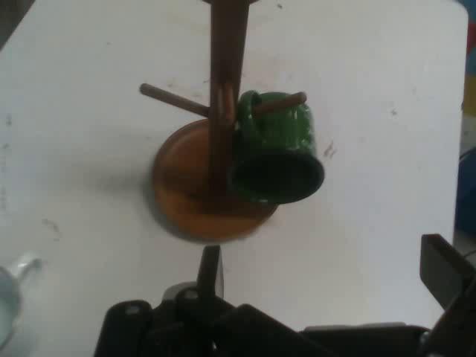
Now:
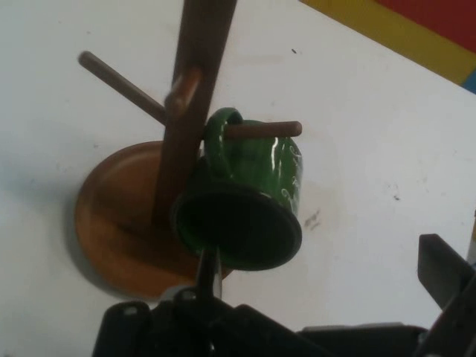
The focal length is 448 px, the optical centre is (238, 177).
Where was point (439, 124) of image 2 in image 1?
[420, 39]
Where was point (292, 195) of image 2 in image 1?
[310, 142]
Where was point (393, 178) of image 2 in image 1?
[388, 98]
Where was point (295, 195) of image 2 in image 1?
[312, 141]
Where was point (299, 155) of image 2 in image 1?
[308, 109]
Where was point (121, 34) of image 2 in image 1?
[136, 37]
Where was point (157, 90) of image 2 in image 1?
[179, 77]
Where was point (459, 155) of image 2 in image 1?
[441, 62]
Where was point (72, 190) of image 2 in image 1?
[143, 175]
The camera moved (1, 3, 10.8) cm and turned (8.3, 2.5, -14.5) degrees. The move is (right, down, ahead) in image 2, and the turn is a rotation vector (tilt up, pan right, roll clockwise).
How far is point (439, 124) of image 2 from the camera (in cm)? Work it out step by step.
Same point in image 1: (420, 39)
Lens distortion: small
Without the rotation = (420, 39) rotated by (-8.3, -2.5, 14.5) degrees = (413, 153)
Shift in y = 153 - 124 = 29 px
Pixels from centre = 153 - 177 = -24 px
Depth = (focal length · move down - pixels from centre · move ahead) / shift = (448 · 3 - (-24) · 10.8) / 29 = (1344 - (-259.2)) / 29 = 1603.2 / 29 = 55.3 cm
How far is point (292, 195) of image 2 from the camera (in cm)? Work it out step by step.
Same point in image 1: (310, 142)
Lens distortion: small
Without the rotation = (310, 142) rotated by (-8.3, -2.5, 14.5) degrees = (289, 223)
Shift in y = 223 - 195 = 28 px
Pixels from centre = 223 - 177 = 46 px
Depth = (focal length · move down - pixels from centre · move ahead) / shift = (448 · 3 - 46 · 10.8) / 28 = (1344 - 496.8) / 28 = 847.2 / 28 = 30.3 cm
